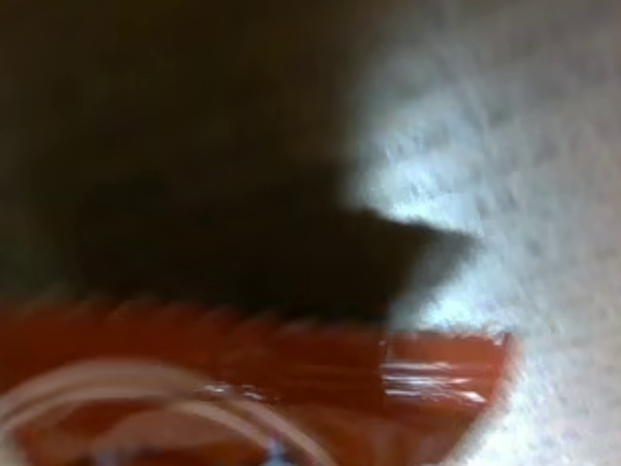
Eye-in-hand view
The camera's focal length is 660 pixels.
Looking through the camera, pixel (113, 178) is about 2.4 in away.
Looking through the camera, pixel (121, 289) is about 2.7 in away.
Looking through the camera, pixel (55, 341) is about 2.3 in away.
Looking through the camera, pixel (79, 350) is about 2.3 in away.
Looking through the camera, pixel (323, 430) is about 2.4 in away.
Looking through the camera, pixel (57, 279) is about 2.6 in away.
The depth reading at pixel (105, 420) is 2.3 in.
